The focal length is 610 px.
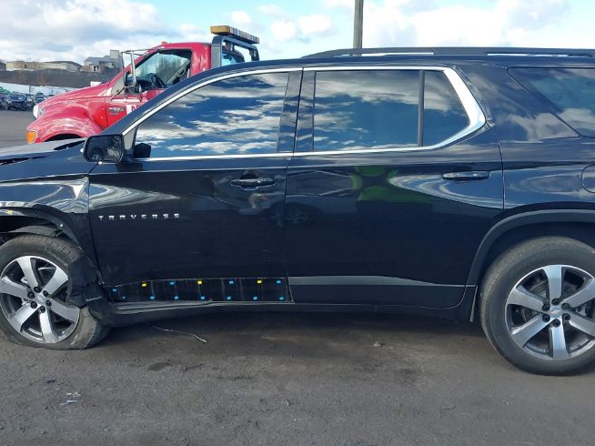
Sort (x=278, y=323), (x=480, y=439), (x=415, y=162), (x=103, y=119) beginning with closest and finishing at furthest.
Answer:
(x=480, y=439)
(x=415, y=162)
(x=278, y=323)
(x=103, y=119)

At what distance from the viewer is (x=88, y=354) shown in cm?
413

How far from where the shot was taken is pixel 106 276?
397cm

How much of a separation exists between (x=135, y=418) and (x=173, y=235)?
1.10 m

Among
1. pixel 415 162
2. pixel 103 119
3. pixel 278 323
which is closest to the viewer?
pixel 415 162

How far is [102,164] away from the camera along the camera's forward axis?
3.90m

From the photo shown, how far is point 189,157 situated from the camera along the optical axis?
3832 millimetres

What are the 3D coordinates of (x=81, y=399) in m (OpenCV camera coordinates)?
(-1.24, 1.01, 3.53)

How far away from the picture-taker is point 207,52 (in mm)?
9298

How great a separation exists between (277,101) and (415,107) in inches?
34.0

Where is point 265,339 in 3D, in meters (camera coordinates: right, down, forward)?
(-0.23, 0.83, 4.33)

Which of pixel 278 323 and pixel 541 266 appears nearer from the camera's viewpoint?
pixel 541 266

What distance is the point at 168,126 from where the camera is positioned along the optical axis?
3.91 metres

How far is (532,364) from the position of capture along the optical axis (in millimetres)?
3643

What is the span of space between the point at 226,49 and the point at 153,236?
6.49m

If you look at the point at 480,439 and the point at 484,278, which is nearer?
the point at 480,439

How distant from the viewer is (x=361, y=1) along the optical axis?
51.2ft

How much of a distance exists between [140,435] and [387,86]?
246cm

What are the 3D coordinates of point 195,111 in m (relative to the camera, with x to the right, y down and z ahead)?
(-0.65, -0.71, 3.92)

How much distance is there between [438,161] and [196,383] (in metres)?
1.98

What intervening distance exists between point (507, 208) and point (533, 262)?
0.36 meters

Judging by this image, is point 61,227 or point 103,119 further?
point 103,119

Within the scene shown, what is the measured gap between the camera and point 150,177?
380cm
